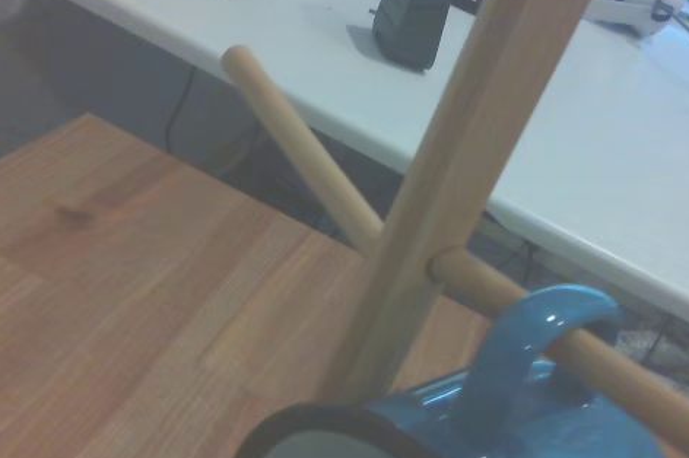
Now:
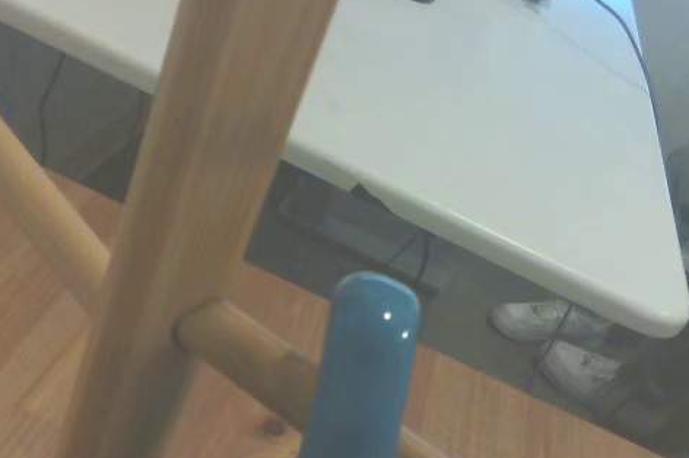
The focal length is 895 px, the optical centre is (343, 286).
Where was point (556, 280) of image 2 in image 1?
[653, 292]
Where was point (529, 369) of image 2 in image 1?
hidden
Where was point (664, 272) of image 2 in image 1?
out of view
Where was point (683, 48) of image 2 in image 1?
out of view
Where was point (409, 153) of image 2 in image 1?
[517, 173]
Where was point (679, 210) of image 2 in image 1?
out of view
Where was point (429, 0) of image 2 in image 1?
hidden
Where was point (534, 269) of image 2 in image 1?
[633, 281]
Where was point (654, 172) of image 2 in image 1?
out of view
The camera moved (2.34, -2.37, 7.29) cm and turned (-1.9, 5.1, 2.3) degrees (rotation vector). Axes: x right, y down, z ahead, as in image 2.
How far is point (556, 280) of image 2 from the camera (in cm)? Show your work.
Same point in image 1: (653, 292)
Lens distortion: small
Corrected for the turn = (653, 292) rotated by (1.9, -5.1, -2.3) degrees = (566, 252)
Parallax in y = 252 - 280 = -28 px
Pixels from centre = 252 - 286 = -34 px
Depth = (focal length · move down - pixels from centre · move ahead) / parallax = (895 · (-2.37) - (-34) · 7.29) / (-28) = (-2121.15 - (-247.86)) / (-28) = -1873.29 / (-28) = 66.9 cm
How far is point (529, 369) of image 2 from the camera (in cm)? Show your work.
Same point in image 1: hidden, so can't triangulate
Depth by eye ≈ 192.1 cm
